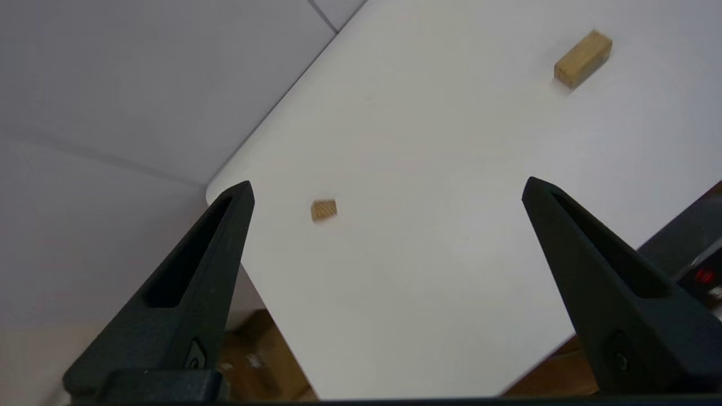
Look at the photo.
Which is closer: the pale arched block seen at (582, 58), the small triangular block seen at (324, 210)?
The pale arched block
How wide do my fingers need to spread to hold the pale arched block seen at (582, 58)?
4.2 centimetres
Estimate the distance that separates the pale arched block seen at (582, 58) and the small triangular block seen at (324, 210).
41.4 centimetres
